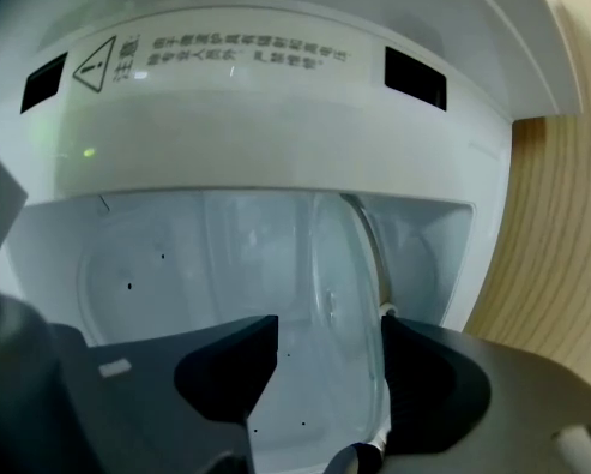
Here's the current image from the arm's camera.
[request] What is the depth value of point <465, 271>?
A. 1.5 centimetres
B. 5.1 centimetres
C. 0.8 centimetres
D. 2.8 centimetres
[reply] B.
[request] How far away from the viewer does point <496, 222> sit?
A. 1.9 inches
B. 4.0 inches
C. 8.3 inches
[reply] A.
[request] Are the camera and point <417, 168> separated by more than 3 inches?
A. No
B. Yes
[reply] A.
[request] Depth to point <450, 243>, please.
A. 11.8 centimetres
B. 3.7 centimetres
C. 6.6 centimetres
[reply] C.
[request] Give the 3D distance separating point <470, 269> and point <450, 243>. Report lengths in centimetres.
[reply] 1.8 centimetres
